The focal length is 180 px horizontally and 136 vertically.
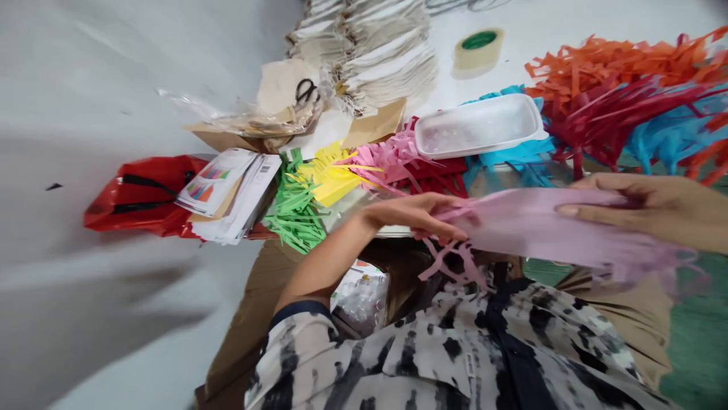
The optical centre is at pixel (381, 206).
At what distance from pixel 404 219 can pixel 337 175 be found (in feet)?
0.925

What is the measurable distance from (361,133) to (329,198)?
0.282 metres

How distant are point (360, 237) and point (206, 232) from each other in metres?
0.572

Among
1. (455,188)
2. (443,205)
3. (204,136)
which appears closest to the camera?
(443,205)

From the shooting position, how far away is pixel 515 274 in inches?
20.38

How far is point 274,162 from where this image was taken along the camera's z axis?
1.771 feet

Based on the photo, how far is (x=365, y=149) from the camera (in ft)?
1.410

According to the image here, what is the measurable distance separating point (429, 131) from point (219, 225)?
2.109 feet

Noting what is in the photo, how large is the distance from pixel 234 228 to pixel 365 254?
0.376 metres

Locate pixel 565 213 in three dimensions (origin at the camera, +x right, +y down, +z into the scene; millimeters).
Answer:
(217, 11, 211)

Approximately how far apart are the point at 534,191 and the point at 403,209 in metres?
0.157

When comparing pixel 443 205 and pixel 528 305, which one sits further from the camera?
pixel 528 305

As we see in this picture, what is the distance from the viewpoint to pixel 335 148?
1.717 ft

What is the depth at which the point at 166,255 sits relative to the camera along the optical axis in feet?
2.000

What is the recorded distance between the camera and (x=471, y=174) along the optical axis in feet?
1.193

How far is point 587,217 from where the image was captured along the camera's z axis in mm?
195

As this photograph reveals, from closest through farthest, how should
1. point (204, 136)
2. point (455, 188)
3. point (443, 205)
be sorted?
point (443, 205), point (455, 188), point (204, 136)

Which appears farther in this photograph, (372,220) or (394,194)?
(394,194)

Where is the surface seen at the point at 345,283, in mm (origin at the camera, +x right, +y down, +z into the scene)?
(-182, 510, 886)

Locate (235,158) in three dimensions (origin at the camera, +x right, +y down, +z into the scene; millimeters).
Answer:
(-451, -191, 546)

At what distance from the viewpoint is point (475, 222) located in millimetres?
250

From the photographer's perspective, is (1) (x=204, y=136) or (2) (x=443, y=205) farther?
(1) (x=204, y=136)

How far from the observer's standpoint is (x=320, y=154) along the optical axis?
1.771 feet
